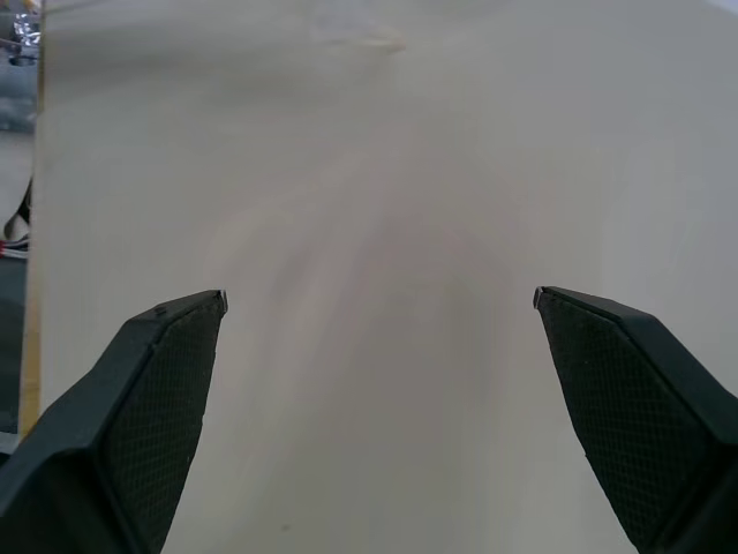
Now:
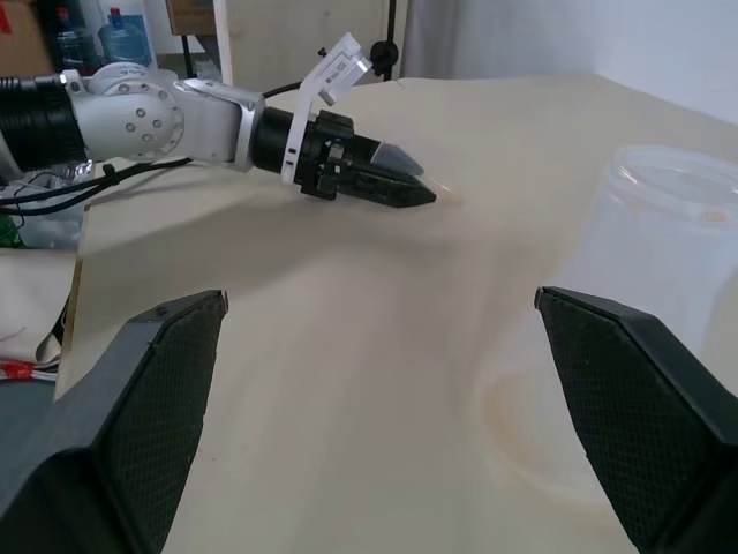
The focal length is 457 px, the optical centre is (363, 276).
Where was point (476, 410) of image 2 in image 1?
[393, 197]
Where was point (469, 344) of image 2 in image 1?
[395, 154]
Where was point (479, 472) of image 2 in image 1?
[389, 234]
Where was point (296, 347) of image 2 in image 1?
[243, 152]
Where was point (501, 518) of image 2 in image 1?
[402, 261]
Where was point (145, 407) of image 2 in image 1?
on the gripper
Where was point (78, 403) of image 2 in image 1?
on the gripper
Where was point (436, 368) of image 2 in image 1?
[363, 169]
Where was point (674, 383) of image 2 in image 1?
on the gripper
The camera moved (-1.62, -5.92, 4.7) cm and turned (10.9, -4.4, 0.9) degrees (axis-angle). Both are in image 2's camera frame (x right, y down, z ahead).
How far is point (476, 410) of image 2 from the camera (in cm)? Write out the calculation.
Match in image 1: (393, 197)
Lens distortion: small
With the camera's turn undone = (393, 197) rotated by (-10.9, 4.4, -0.9) degrees = (427, 284)
Parallax in y = 284 - 410 = -126 px
Pixels from centre = 284 - 276 = 8 px
Depth = (focal length * move down - pixels from centre * move ahead) / parallax = (457 * (-5.92) - 8 * 4.7) / (-126) = (-2705.44 - 37.6) / (-126) = -2743.04 / (-126) = 21.8 cm
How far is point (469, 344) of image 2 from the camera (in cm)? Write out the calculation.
Match in image 1: (395, 154)
Lens distortion: small
With the camera's turn undone = (395, 154) rotated by (-10.9, 4.4, -0.9) degrees = (428, 242)
Parallax in y = 242 - 344 = -102 px
Pixels from centre = 242 - 276 = -34 px
Depth = (focal length * move down - pixels from centre * move ahead) / parallax = (457 * (-5.92) - (-34) * 4.7) / (-102) = (-2705.44 - (-159.8)) / (-102) = -2545.64 / (-102) = 25.0 cm
